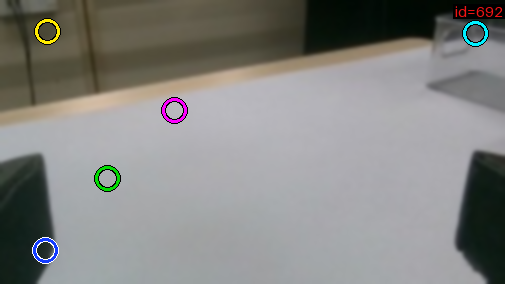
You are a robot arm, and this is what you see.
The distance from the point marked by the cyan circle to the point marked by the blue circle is 44.0 cm.
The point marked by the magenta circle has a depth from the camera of 41.2 cm.
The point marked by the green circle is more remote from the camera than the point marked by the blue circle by 21.3 cm.
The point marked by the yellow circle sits 131.3 cm from the camera.
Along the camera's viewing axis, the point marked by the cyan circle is 42.7 cm out.
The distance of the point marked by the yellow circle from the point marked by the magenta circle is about 111.2 cm.
